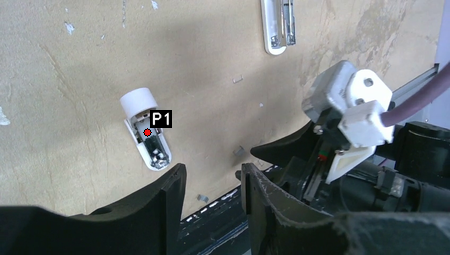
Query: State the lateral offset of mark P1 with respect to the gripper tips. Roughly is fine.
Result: 66 millimetres left.
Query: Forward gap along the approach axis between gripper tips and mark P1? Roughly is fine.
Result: 57 millimetres.
